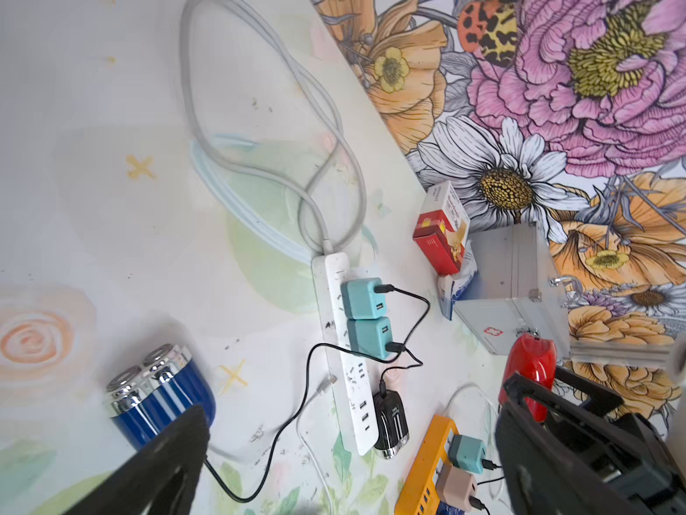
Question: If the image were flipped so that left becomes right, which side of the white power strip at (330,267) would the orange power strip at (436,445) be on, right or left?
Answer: left

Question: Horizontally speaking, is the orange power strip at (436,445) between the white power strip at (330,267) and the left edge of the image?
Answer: no

